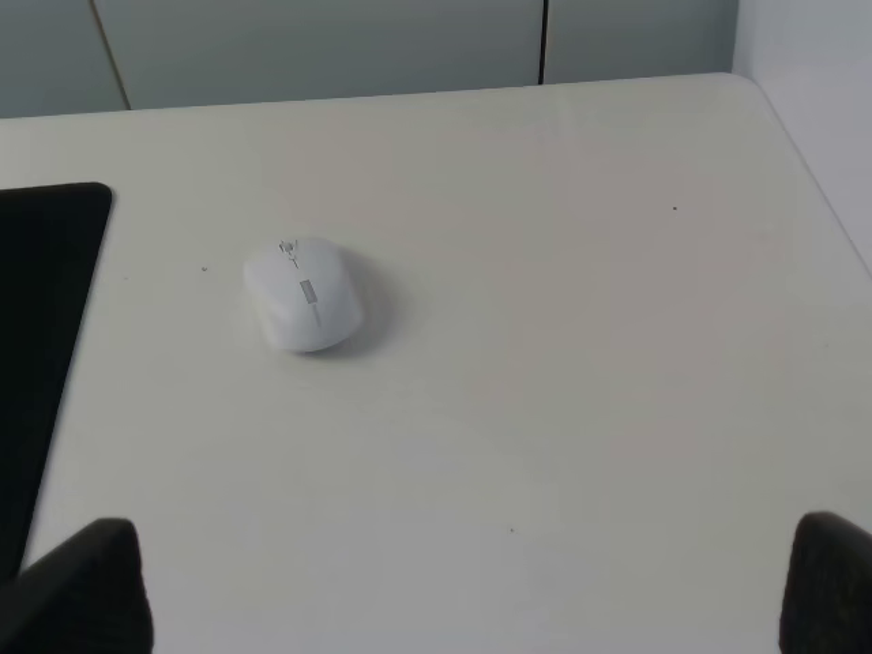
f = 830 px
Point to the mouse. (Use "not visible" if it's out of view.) (303, 292)
